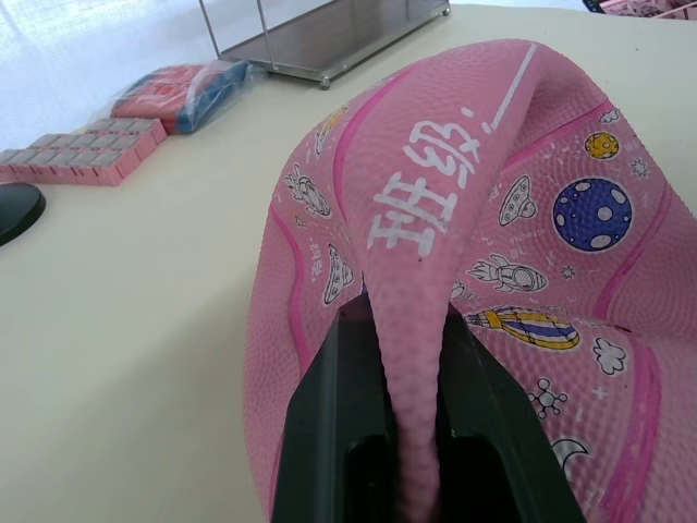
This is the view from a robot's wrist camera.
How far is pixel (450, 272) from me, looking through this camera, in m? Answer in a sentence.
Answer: The distance from the camera to pixel (450, 272) is 0.065m.
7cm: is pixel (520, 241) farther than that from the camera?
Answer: yes
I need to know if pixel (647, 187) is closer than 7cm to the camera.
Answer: no
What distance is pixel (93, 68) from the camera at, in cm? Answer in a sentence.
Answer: Looking through the camera, pixel (93, 68) is about 51.0cm away.
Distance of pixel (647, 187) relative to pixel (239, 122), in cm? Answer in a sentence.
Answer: The segment joining pixel (239, 122) and pixel (647, 187) has a length of 39.3cm.
